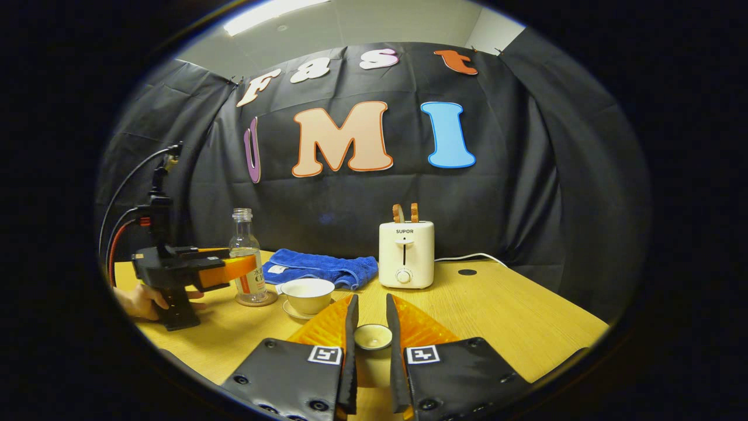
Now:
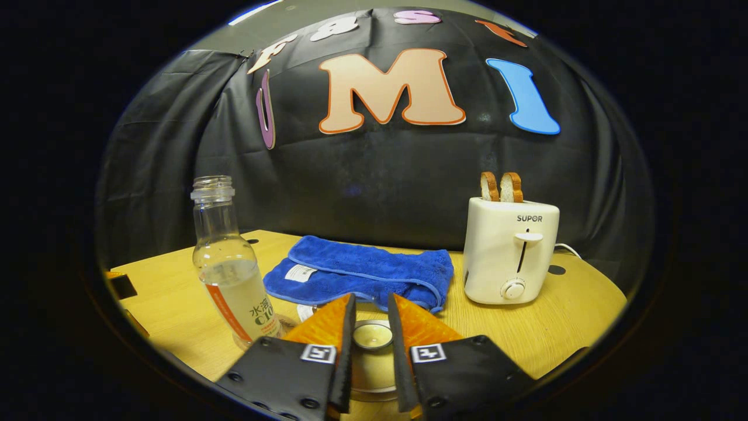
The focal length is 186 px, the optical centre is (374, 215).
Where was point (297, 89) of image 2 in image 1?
[277, 135]
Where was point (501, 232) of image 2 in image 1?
[391, 240]
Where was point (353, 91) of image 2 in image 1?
[316, 144]
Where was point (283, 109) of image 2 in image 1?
[266, 150]
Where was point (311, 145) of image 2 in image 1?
[286, 183]
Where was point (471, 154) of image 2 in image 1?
[395, 190]
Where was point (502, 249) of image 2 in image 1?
[393, 251]
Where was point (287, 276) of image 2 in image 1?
[269, 270]
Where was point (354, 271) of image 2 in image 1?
[310, 266]
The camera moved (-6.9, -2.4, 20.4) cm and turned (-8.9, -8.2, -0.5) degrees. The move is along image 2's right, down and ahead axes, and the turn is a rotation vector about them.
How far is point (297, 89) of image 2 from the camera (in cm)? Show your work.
In image 1: (277, 135)
Lens distortion: too large to triangulate
Depth: about 43.7 cm
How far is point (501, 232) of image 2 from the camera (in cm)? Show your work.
In image 1: (391, 240)
Lens distortion: too large to triangulate
Depth: about 19.4 cm
